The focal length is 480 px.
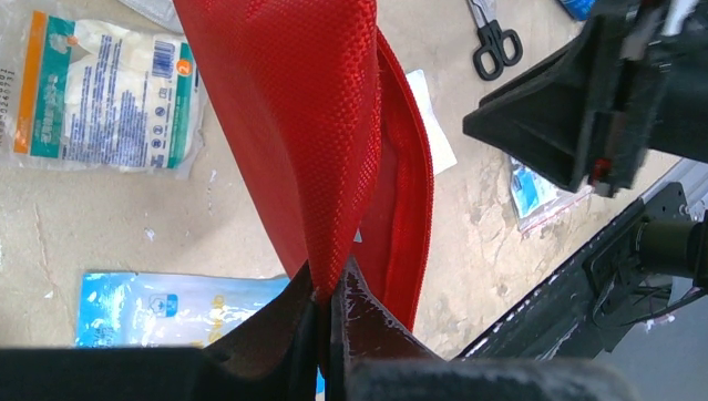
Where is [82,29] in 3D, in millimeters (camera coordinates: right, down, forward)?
(-159, -100, 274)

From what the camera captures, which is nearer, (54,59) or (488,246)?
(54,59)

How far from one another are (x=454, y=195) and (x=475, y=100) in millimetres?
90

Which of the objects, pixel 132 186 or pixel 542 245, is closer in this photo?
pixel 132 186

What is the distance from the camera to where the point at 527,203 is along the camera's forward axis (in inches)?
18.24

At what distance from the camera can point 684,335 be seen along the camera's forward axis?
60.7cm

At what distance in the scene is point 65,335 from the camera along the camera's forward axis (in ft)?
0.93

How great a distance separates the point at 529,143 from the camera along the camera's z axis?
0.877ft

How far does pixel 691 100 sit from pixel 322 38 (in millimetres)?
185

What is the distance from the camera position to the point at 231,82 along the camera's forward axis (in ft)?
0.36

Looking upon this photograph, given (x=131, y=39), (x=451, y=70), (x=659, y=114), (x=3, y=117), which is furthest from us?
(x=451, y=70)

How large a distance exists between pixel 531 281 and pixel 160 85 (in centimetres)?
38.3

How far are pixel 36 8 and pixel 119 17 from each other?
0.139ft

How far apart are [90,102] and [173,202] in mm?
77

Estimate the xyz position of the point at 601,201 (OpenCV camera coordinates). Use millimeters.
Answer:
(276, 0, 527)

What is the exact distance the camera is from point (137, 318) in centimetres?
29.7

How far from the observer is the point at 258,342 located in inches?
3.27

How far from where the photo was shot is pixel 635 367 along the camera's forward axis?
558 mm

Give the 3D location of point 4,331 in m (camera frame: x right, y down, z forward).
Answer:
(-0.197, 0.074, 0.270)

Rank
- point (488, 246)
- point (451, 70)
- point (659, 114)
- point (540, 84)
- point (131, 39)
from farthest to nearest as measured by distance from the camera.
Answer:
point (488, 246), point (451, 70), point (131, 39), point (540, 84), point (659, 114)

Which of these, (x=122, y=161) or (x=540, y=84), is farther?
(x=122, y=161)

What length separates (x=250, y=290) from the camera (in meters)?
0.33

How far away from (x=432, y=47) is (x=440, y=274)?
198mm
